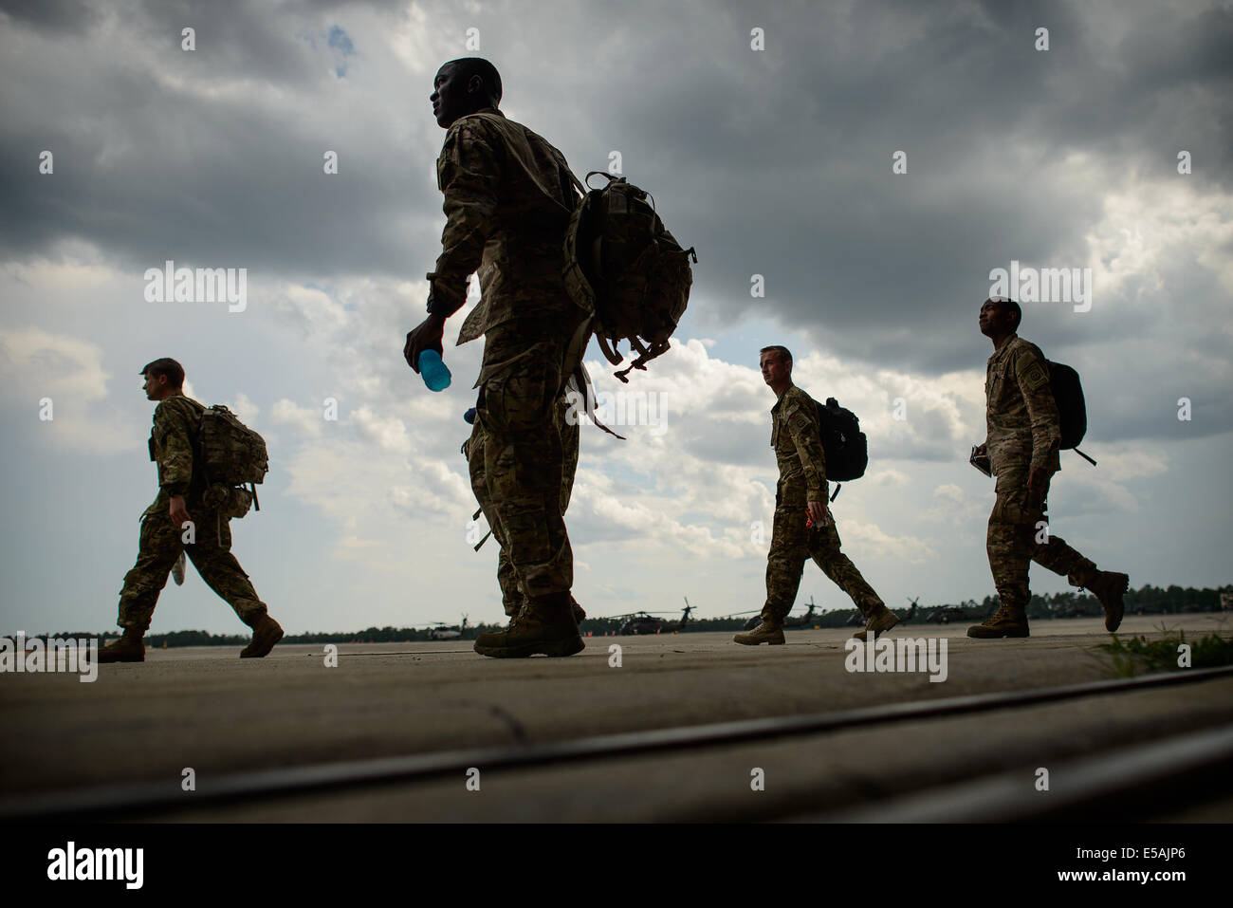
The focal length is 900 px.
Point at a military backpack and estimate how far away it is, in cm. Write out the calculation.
Pixel: (625, 269)
Edges: (600, 171), (645, 368)
Size in the image = √((645 − 600)² + (368 − 171)²) = 202 px
Physical size ≈ 63.5 cm
Distance from the camera = focal length × physical size / size in the image = 900 × 63.5 / 202 = 282.9 cm
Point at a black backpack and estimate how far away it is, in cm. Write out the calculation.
Pixel: (1069, 406)
Edges: (1059, 362), (1093, 465)
Size in the image = √((1093 − 1059)² + (465 − 362)²) = 108 px
Physical size ≈ 54.4 cm
Distance from the camera = focal length × physical size / size in the image = 900 × 54.4 / 108 = 453.3 cm
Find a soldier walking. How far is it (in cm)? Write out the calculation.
Pixel: (517, 338)
Edges: (477, 57), (546, 654)
Size in the image = √((546 − 477)² + (654 − 57)²) = 601 px
Physical size ≈ 186.7 cm
Distance from the camera = focal length × physical size / size in the image = 900 × 186.7 / 601 = 279.6 cm
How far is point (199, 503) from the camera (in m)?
4.21
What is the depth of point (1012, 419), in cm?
463.3
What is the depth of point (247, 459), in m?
4.31
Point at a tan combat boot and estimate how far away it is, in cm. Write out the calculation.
Pixel: (535, 631)
Edges: (475, 650), (574, 620)
Size in the image = √((574 − 475)² + (650 − 620)²) = 103 px
Physical size ≈ 31.0 cm
Distance from the camera = focal length × physical size / size in the image = 900 × 31.0 / 103 = 270.9 cm
